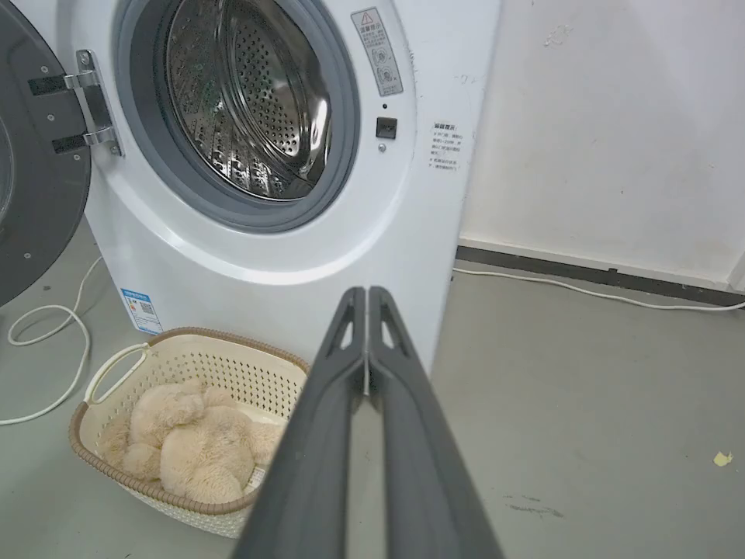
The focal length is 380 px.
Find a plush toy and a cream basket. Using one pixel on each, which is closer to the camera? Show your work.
Plush toy: at (199, 445), depth ≈ 50.4 cm
Cream basket: at (237, 363), depth ≈ 62.8 cm
Comparison: 50.4 < 62.8
Answer: plush toy
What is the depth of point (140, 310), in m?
0.742
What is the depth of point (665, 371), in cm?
75.3
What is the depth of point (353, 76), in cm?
40.5
